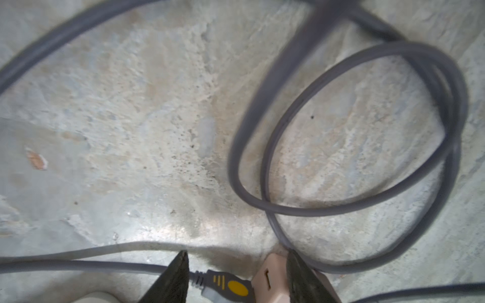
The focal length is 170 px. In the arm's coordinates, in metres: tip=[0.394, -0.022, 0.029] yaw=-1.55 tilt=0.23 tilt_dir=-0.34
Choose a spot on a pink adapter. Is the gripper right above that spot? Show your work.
Pink adapter: pixel (273, 283)
Going straight down, the gripper lands at: (234, 237)
Error right in the image ≈ 0.021 m
Error up in the image ≈ -0.013 m
Image right, in the arm's axes = (cos(yaw), sin(yaw)) = (cos(-1.55), sin(-1.55)) = (0.021, -1.000)
Image up, in the arm's axes = (-sin(yaw), cos(yaw)) = (1.000, 0.021)
Move = error right * image right + error up * image up = 0.021 * (0.021, -1.000) + (-0.013) * (1.000, 0.021) = (-0.013, -0.021) m
Target = tip + move = (0.394, -0.022) + (-0.013, -0.021) = (0.381, -0.043) m
Length of the move = sqrt((-0.013)^2 + (-0.021)^2) = 0.025 m
Lined up (within 0.02 m)? 0.025 >= 0.02, so no
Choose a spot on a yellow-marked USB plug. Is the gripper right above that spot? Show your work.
Yellow-marked USB plug: pixel (230, 285)
Going straight down, the gripper lands at: (234, 237)
Error right in the image ≈ -0.002 m
Error up in the image ≈ -0.020 m
Image right, in the arm's axes = (cos(yaw), sin(yaw)) = (cos(-1.55), sin(-1.55)) = (0.021, -1.000)
Image up, in the arm's axes = (-sin(yaw), cos(yaw)) = (1.000, 0.021)
Move = error right * image right + error up * image up = -0.002 * (0.021, -1.000) + (-0.020) * (1.000, 0.021) = (-0.020, 0.002) m
Target = tip + move = (0.394, -0.022) + (-0.020, 0.002) = (0.374, -0.020) m
Length of the move = sqrt((-0.020)^2 + 0.002^2) = 0.02010 m
Lined up (within 0.02 m)? 0.02010 >= 0.02, so no
